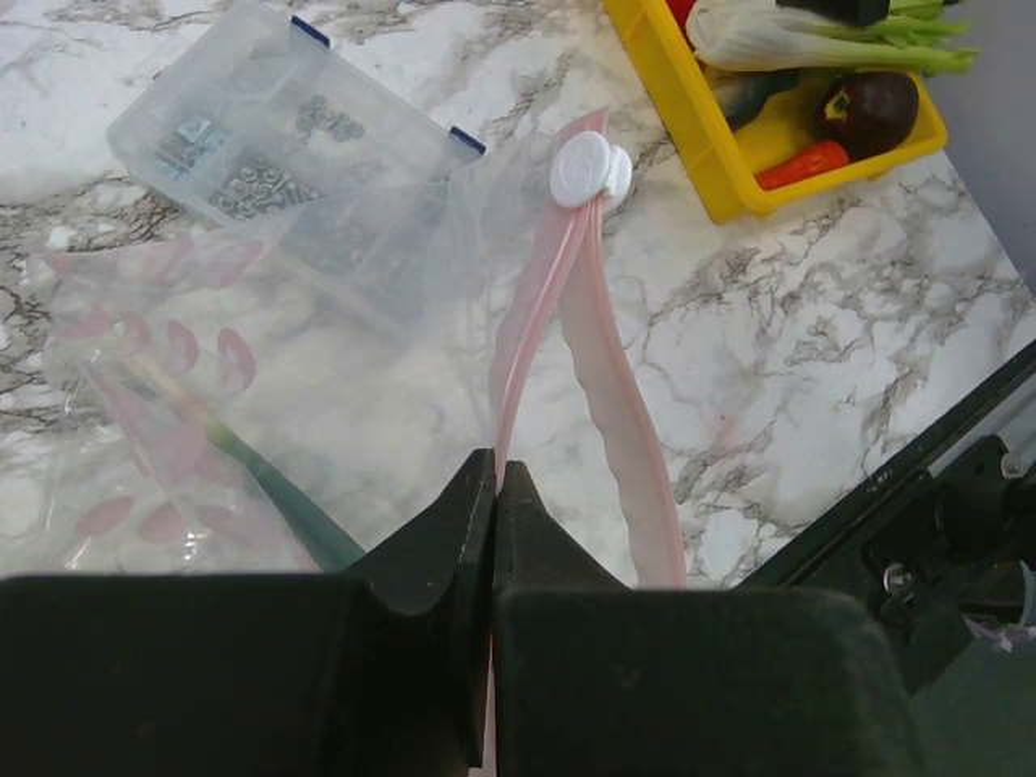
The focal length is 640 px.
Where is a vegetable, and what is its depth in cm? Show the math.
Position in the image: (868, 109)
Edge pixels: (815, 119), (916, 112)
Span in the image = √((916 - 815)² + (119 - 112)²) = 101 px
True span ≈ 8.1 cm
Depth = focal length · true span / span in the image = 640 · 8.1 / 101 = 51.3 cm
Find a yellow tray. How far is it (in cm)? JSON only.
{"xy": [724, 161], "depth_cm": 46.9}
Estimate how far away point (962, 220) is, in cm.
63.4
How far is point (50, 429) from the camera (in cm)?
33.7
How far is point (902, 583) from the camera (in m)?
0.49
